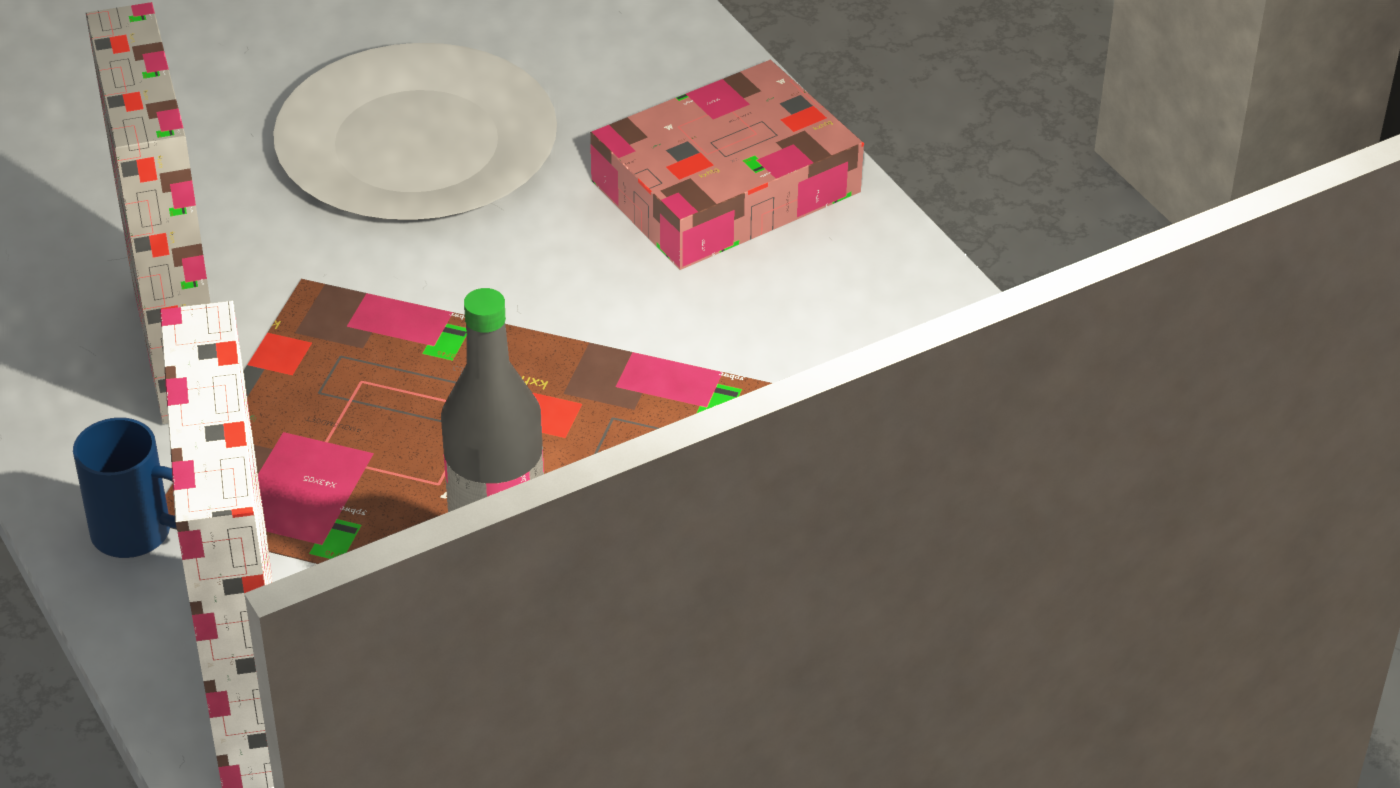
The camera is separated from the box at (149, 171) by 2.22 metres.
The depth at point (835, 121) is 2.62 metres.
The real-world distance between the plate at (415, 131) and point (853, 113) is approximately 1.41 metres.
From point (795, 743) to the box at (149, 171) it is 0.74 metres.
Comparing how far point (795, 743) and the plate at (415, 131) are from the camera, the farther is the plate at (415, 131).
Straight-line distance, point (430, 99) to point (477, 339): 0.70 metres.
Point (853, 113) is more remote from the camera than point (1178, 408) by 2.17 metres.
From the look of it, point (477, 339) is 2.08 metres from the camera.
